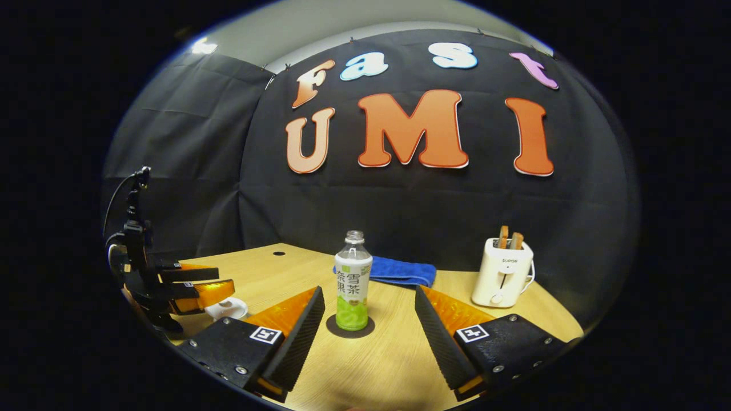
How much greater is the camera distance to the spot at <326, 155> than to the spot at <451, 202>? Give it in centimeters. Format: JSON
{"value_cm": 15.9}
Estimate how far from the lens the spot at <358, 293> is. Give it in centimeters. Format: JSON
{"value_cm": 26.0}
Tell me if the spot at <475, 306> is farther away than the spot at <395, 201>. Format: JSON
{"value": false}
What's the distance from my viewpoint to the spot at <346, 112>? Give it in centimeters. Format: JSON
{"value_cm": 61.1}
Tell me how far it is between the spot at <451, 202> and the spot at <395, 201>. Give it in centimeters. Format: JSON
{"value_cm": 17.6}
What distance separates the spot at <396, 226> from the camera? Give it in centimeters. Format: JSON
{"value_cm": 58.9}
